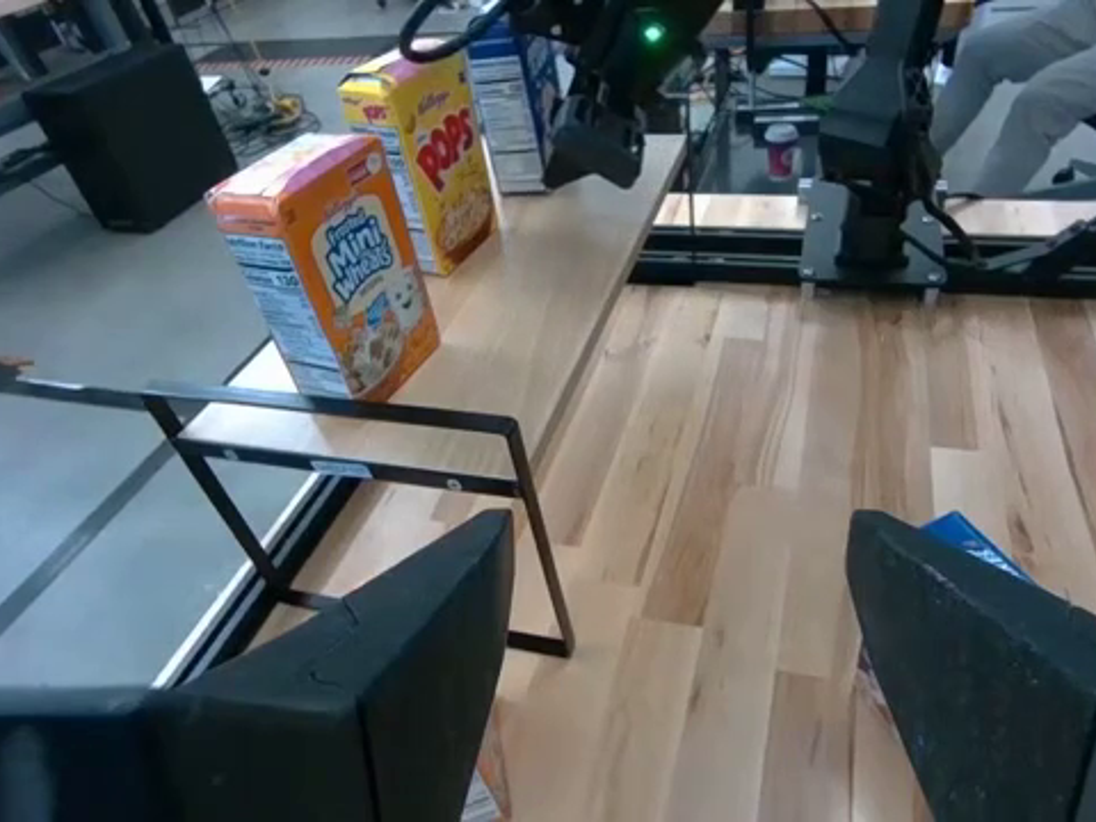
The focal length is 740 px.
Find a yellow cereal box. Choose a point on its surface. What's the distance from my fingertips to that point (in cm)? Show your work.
Where the fingertips would meet: pixel (692, 546), depth ≈ 11.0 cm
Yellow cereal box: pixel (403, 99), depth ≈ 41.6 cm
Forward = object depth - fingertip depth = 41.6 - 11.0 = 30.6 cm
Right of the fingertips ≈ -13.5 cm
Down from the fingertips ≈ -19.9 cm
Straight-line distance = √(forward² + right² + down²) = √(30.6² + (-13.5)² + (-19.9)²) = 38.9 cm
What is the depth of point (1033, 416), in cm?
53.9
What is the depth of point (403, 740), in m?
0.067
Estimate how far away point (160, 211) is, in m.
3.012
